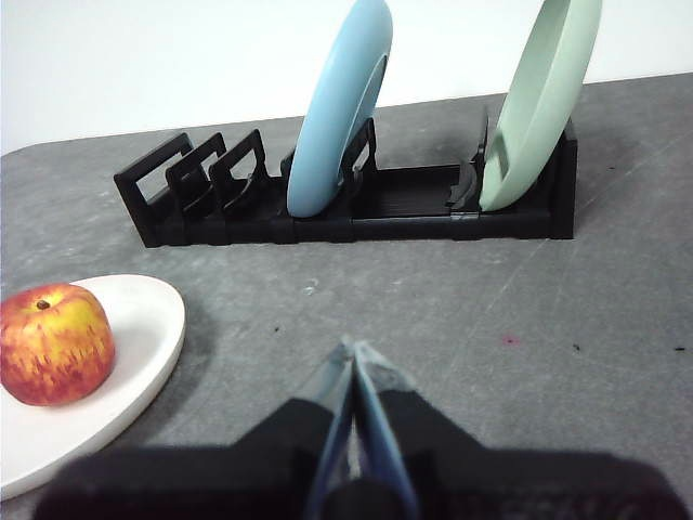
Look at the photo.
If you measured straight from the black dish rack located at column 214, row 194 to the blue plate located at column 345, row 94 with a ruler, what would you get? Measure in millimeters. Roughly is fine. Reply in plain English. That's roughly 179 millimetres.
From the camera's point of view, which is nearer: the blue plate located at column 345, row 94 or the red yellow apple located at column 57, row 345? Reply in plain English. The red yellow apple, by the look of it.
